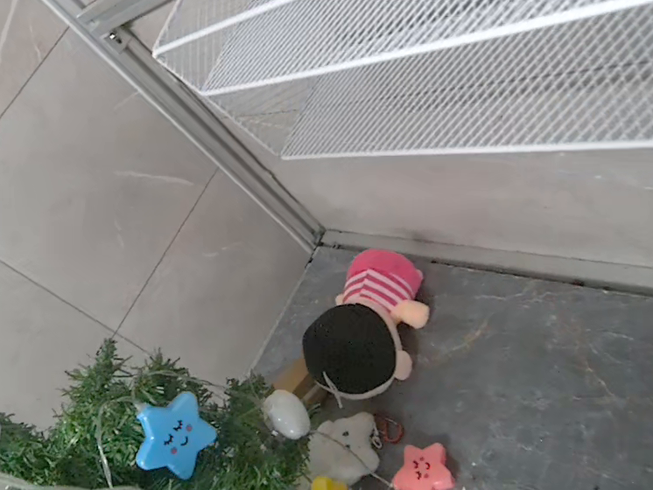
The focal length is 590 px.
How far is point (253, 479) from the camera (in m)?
0.46
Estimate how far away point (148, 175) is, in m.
0.79
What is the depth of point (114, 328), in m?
0.79
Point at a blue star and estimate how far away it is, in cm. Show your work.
Location: (175, 430)
Endpoints: (143, 433), (216, 437)
Apparent size = √((216 - 143)² + (437 - 433)²) = 73 px
True size ≈ 5.1 cm
Distance from the camera = focal length · true size / apparent size = 590 · 5.1 / 73 = 41.2 cm
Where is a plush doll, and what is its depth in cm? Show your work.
Location: (350, 346)
Endpoints: (331, 391), (415, 267)
Apparent size = √((415 - 331)² + (391 - 267)²) = 150 px
True size ≈ 17.0 cm
Distance from the camera = focal length · true size / apparent size = 590 · 17.0 / 150 = 66.9 cm
